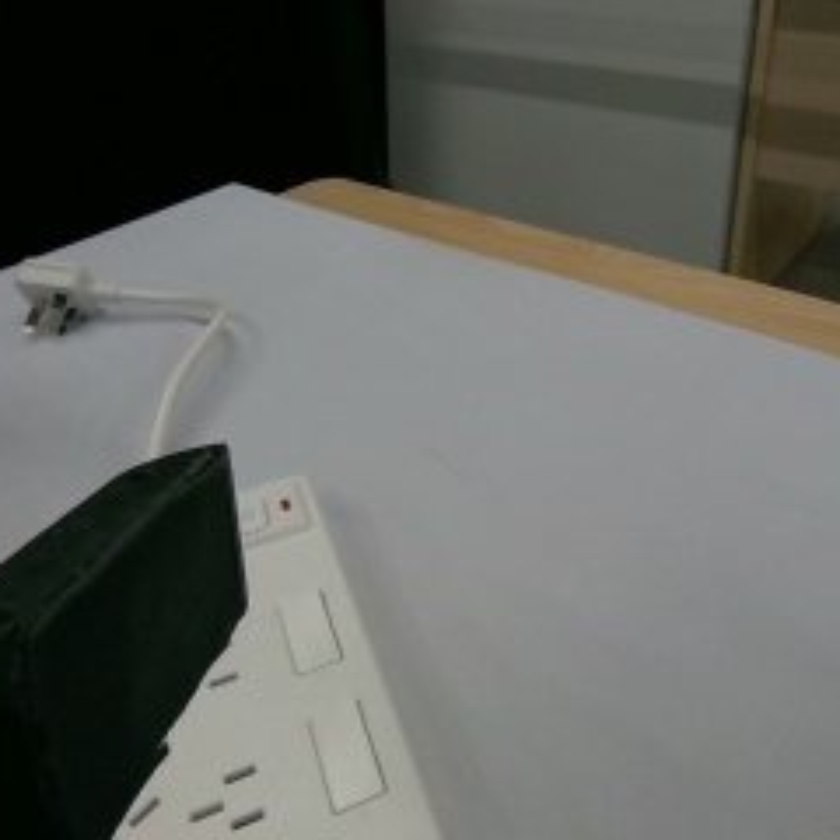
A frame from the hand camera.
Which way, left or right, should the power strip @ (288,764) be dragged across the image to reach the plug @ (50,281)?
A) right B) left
B
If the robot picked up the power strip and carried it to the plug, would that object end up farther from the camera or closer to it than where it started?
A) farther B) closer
A
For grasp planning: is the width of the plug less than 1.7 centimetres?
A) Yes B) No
B
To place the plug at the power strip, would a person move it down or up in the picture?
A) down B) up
A
